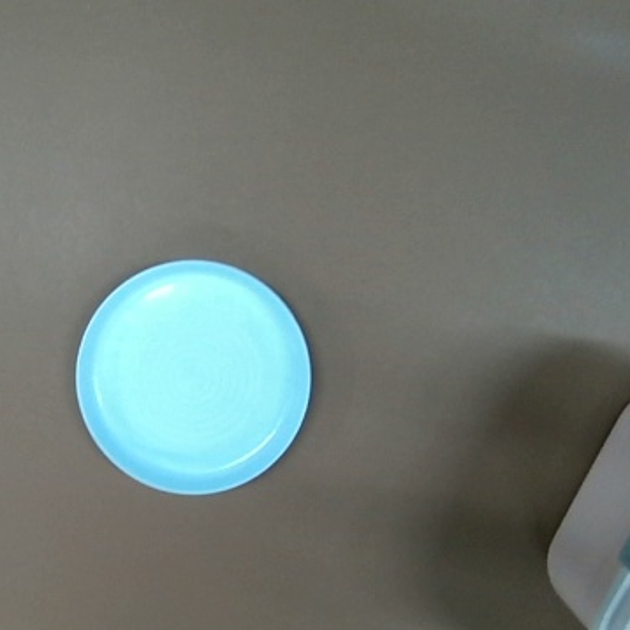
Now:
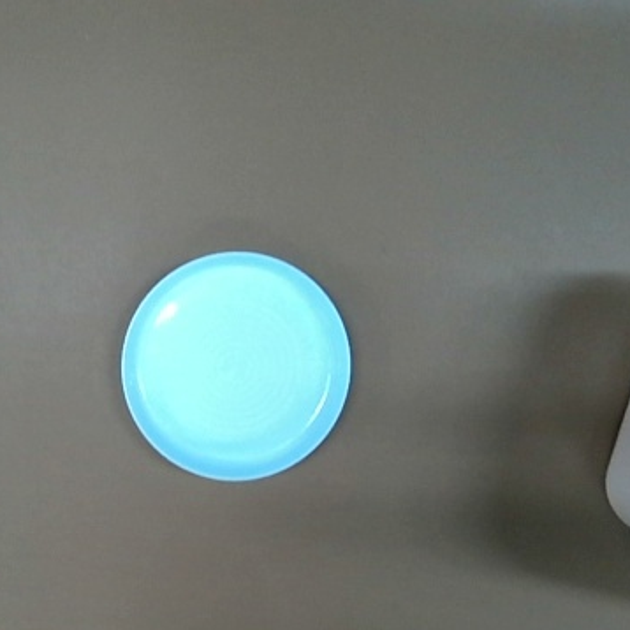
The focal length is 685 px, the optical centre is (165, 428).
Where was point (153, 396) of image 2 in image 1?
[107, 395]
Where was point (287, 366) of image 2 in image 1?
[246, 386]
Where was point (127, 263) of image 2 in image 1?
[99, 254]
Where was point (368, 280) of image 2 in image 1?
[343, 310]
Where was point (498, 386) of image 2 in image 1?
[458, 438]
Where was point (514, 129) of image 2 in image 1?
[518, 176]
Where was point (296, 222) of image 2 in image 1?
[278, 239]
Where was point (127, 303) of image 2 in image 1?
[93, 296]
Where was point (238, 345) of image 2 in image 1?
[199, 357]
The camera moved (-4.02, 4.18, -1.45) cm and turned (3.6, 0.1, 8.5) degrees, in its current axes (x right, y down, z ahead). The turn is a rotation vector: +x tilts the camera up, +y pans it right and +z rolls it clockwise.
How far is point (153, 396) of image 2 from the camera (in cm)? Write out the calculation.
Match in image 1: (107, 395)
Lens distortion: small
Corrected for the turn = (107, 395) rotated by (-3.6, -0.1, -8.5) degrees = (105, 447)
Shift in y = 447 − 396 = 51 px
Pixels from centre = 447 − 428 = 19 px
Depth = (focal length × move down − pixels from centre × move ahead) / shift = (685 × 4.18 − 19 × (-1.45)) / 51 = (2863.3 − (-27.55)) / 51 = 2890.85 / 51 = 56.7 cm
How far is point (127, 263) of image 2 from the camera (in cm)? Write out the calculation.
Match in image 1: (99, 254)
Lens distortion: small
Corrected for the turn = (99, 254) rotated by (-3.6, -0.1, -8.5) degrees = (77, 311)
Shift in x = 77 − 127 = -50 px
Pixels from centre = 77 − 165 = -88 px
Depth = (focal length × move right − pixels from centre × move ahead) / shift = (685 × (-4.02) − (-88) × (-1.45)) / (-50) = (-2753.7 − 127.6) / (-50) = -2881.3 / (-50) = 57.6 cm
